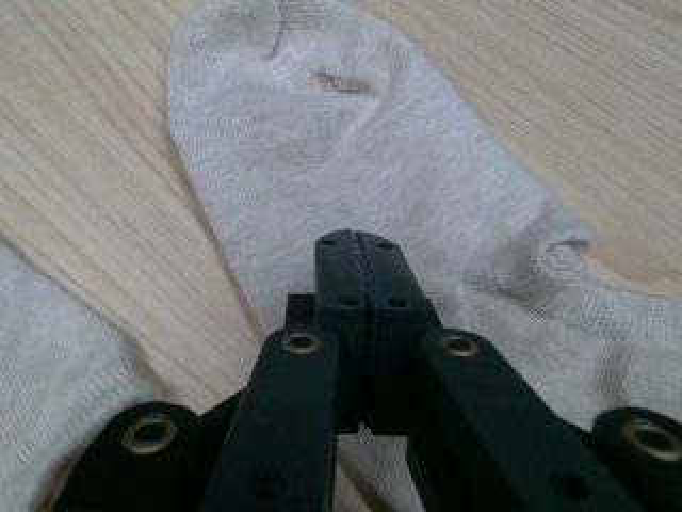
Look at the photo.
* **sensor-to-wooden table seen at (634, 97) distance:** 0.15m.
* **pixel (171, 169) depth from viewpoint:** 0.12m.
